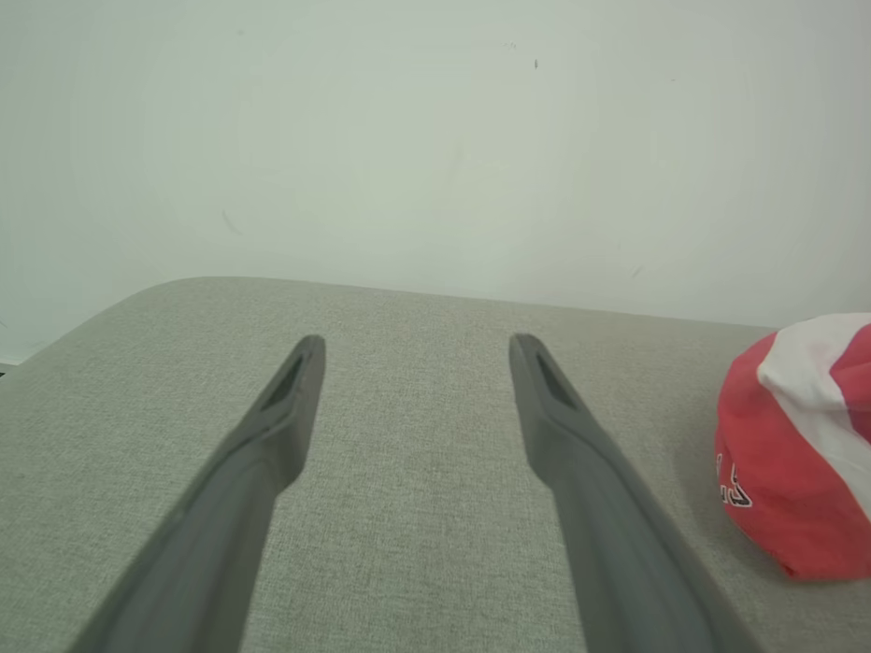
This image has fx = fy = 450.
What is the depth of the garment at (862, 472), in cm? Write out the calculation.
True size ≈ 13.1 cm
Edges: (862, 314), (862, 576)
Size in pixels = 576 - 314 = 262 px
Depth = focal length * true size / size in pixels = 450 * 13.1 / 262 = 22.5 cm
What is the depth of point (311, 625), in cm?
19.2
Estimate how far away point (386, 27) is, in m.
0.529
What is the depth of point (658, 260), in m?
0.614
